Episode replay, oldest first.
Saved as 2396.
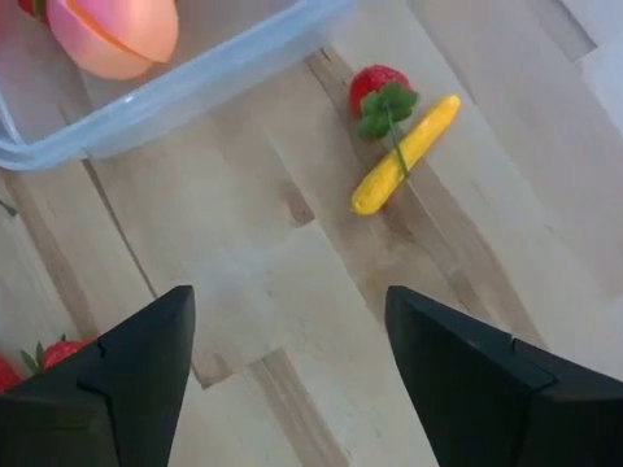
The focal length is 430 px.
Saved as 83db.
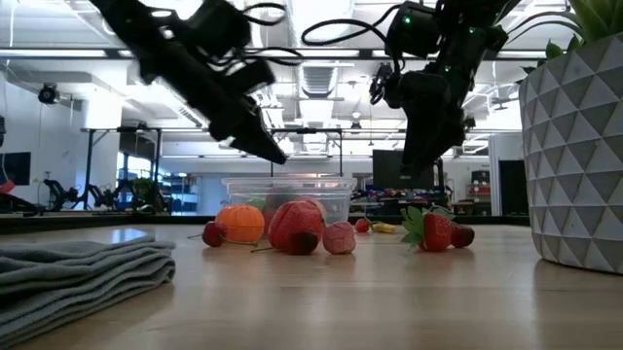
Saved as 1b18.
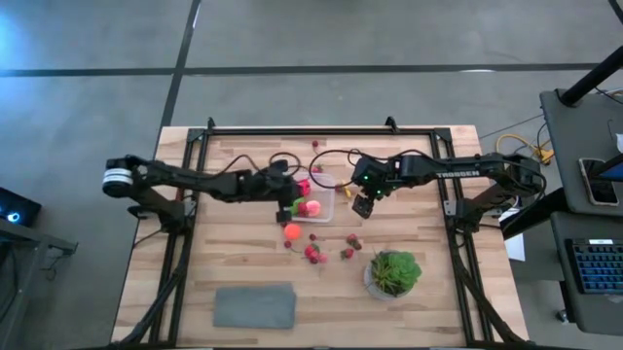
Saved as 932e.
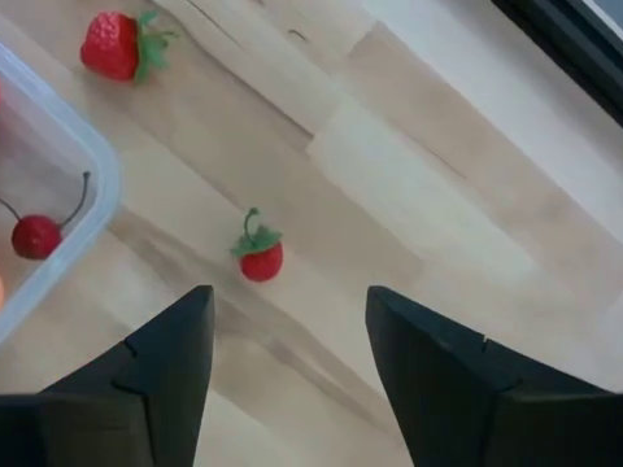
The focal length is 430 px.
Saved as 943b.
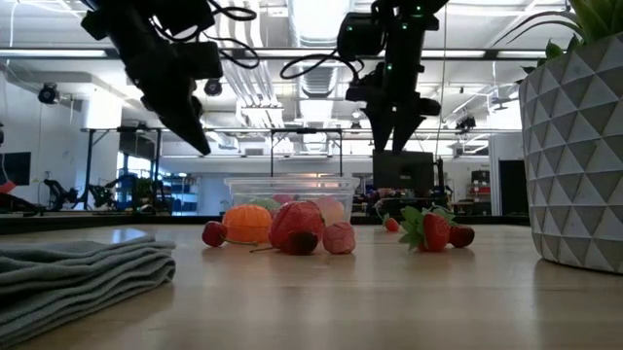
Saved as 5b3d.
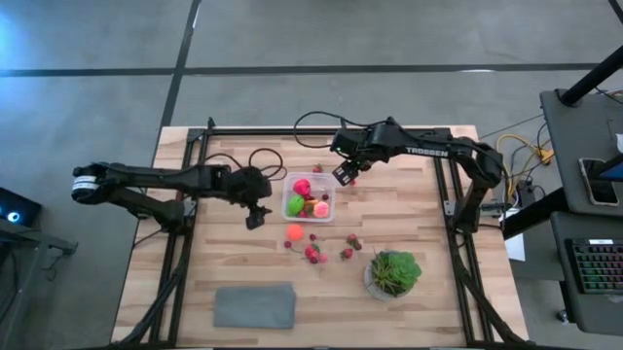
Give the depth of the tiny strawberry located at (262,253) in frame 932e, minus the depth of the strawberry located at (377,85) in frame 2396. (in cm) 4.6 centimetres
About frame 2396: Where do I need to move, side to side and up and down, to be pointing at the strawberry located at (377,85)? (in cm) right by 3.8 centimetres / up by 5.1 centimetres
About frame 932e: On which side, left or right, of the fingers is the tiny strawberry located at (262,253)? left
